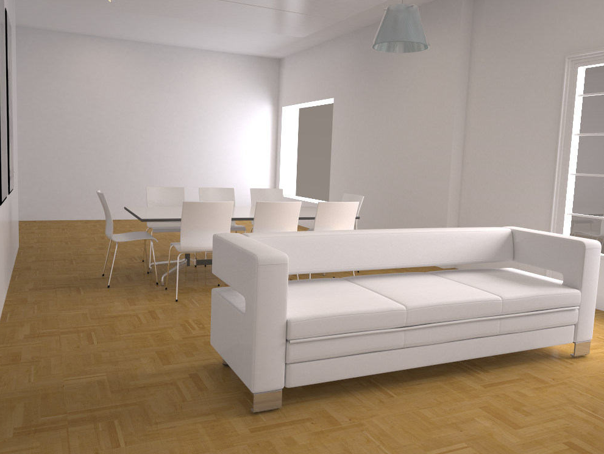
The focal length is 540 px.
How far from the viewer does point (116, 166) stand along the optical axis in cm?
1062

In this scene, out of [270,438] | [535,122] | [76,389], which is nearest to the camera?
[270,438]

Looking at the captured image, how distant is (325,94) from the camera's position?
9924 millimetres

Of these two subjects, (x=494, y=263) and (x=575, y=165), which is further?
(x=494, y=263)

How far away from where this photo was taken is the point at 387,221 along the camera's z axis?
820 centimetres

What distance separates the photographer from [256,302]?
9.04 ft

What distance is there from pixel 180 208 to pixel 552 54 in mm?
4379

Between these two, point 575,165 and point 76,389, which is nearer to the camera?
point 76,389

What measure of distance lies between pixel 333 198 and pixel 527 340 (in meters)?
6.28

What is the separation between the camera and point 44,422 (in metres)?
2.68

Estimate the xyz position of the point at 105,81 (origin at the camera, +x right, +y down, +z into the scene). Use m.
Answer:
(-3.78, -2.80, 10.33)

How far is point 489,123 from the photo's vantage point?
257 inches

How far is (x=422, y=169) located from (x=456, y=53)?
5.14 feet

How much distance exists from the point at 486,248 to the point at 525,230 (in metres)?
0.37

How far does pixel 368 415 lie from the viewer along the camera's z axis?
2.89m

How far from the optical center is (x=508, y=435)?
275 cm

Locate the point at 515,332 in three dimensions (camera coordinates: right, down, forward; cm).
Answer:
(141, 70, 360)

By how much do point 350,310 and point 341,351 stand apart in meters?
0.23

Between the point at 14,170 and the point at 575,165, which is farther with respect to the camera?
the point at 14,170

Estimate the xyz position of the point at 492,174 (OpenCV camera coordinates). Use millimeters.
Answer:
(2291, -628, 6506)

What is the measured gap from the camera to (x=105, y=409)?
2846 mm

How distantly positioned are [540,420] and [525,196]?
3.64 metres

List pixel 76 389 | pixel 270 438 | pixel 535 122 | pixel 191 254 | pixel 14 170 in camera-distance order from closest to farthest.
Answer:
pixel 270 438, pixel 76 389, pixel 535 122, pixel 14 170, pixel 191 254
